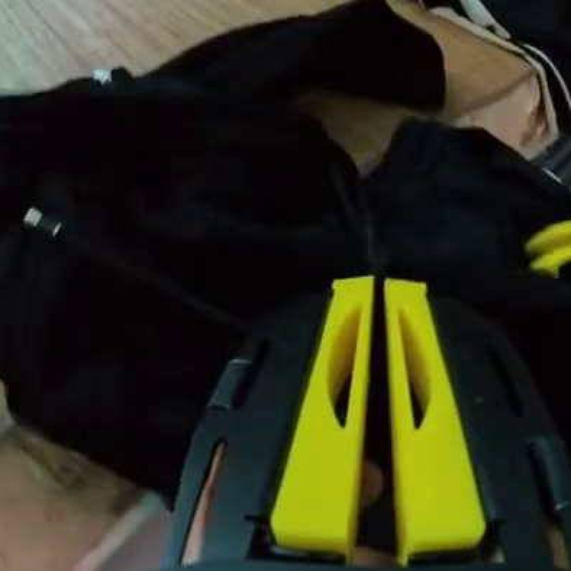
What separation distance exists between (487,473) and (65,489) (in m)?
0.270

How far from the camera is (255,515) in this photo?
2.52 inches

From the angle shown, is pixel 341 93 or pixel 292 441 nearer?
pixel 292 441

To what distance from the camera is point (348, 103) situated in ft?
1.260

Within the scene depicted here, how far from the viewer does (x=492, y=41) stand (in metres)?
0.557

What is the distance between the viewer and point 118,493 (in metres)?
0.263

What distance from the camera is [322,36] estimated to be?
33.4 cm

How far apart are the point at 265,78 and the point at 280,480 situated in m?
0.313

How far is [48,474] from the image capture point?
0.739 ft

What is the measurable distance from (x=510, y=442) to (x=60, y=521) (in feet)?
0.956

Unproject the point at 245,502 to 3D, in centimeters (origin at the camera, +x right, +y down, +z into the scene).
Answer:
(-0.8, 3.8, 6.6)

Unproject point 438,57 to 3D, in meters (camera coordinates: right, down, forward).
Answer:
(0.170, -0.275, 0.416)

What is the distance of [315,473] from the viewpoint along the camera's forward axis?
69 mm

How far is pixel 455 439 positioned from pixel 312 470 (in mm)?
28

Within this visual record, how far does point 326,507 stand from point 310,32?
37.9 cm

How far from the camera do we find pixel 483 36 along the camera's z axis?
56.1cm

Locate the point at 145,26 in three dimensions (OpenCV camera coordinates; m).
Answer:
(-0.182, -0.306, 0.428)

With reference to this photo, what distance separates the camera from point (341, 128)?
0.366 metres

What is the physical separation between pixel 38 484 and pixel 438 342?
261 mm
